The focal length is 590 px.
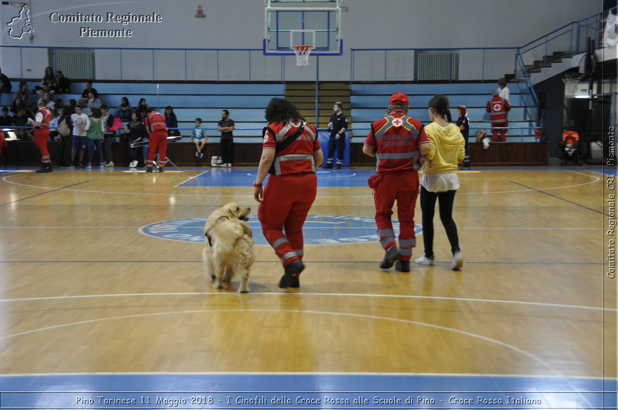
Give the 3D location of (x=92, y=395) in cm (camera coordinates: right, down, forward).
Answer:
(-118, 104, 325)

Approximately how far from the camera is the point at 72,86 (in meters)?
23.3

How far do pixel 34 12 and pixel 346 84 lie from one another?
1319 cm

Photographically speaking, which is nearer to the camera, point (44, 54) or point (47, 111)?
point (47, 111)

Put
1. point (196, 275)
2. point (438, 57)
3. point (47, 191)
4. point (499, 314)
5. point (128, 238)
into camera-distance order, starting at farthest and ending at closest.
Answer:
point (438, 57)
point (47, 191)
point (128, 238)
point (196, 275)
point (499, 314)

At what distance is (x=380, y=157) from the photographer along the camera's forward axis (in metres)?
5.95

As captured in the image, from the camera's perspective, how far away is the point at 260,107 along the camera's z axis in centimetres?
2311

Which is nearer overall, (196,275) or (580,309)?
(580,309)

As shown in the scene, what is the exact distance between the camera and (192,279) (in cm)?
573

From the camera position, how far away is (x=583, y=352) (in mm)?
3885

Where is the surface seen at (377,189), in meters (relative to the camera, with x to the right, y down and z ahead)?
(0.70, -0.15, 6.07)

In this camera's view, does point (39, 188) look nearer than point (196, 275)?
No

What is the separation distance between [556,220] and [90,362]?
7.33 meters

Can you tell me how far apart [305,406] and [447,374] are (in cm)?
93

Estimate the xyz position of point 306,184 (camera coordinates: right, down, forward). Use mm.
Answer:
(-19, -185, 5281)

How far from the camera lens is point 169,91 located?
23.6 metres

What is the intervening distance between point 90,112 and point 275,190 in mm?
14987

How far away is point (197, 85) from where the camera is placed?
23.9m

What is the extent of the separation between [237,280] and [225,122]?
1375 cm

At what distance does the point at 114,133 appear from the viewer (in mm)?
19672

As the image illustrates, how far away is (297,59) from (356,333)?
16.1 meters

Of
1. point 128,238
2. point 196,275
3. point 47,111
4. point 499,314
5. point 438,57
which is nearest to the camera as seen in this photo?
point 499,314

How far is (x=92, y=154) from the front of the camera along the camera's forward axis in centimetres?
1970
